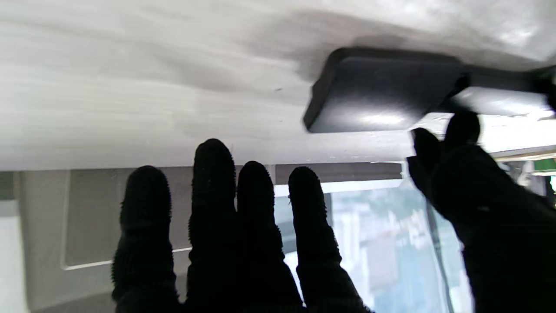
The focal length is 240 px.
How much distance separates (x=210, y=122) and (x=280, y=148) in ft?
0.495

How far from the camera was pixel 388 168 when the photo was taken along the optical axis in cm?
75.8

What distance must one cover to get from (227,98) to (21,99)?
0.091 m

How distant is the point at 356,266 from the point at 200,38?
0.687 metres

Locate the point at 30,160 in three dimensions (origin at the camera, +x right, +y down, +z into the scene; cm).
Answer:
(-26.7, 0.3, 25.5)

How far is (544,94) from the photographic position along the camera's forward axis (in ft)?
0.395

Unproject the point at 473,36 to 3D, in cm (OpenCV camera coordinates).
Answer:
(7.1, -4.3, 8.3)

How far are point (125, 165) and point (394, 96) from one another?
37.9 centimetres

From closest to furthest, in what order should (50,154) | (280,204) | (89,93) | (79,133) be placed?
(89,93), (79,133), (50,154), (280,204)

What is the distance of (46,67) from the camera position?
0.082 m

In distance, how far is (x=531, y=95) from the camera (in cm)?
12.0

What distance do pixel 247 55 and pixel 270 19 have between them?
0.063 ft

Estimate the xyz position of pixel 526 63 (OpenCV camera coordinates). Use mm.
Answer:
(117, -44, 108)

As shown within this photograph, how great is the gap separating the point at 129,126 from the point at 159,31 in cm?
11.2

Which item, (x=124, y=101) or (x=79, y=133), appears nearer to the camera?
(x=124, y=101)

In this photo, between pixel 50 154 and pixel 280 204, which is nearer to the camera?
pixel 50 154

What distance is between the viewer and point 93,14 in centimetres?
6.0

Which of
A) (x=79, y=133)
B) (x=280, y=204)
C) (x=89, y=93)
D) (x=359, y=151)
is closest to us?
(x=89, y=93)

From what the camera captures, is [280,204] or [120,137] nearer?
[120,137]

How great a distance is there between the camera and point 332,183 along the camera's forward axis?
622 mm

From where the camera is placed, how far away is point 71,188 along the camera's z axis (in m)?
0.349

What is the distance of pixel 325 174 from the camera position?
0.614 m

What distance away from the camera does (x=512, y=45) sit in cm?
9.2
